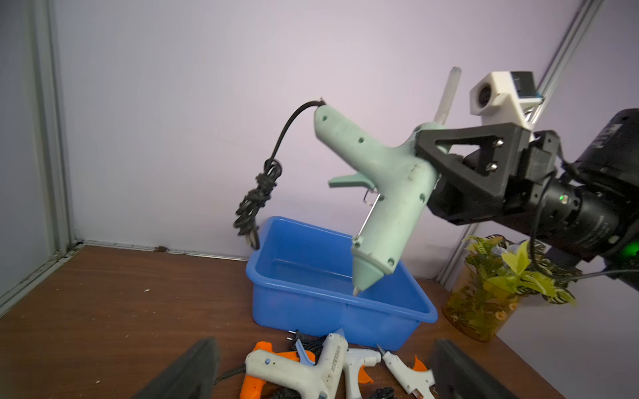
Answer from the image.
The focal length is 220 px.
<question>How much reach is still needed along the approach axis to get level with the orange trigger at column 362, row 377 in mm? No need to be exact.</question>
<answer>174mm.</answer>
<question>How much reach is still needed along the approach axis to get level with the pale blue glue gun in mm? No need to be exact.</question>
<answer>134mm.</answer>
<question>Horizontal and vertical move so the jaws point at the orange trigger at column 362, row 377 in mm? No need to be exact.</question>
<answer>78mm to the right, then 338mm down.</answer>
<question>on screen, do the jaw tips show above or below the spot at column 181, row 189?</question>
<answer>Below.</answer>
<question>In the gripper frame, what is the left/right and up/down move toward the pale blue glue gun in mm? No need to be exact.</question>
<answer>67mm to the right, then 29mm up.</answer>
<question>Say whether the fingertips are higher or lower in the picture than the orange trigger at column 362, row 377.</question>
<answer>Higher.</answer>
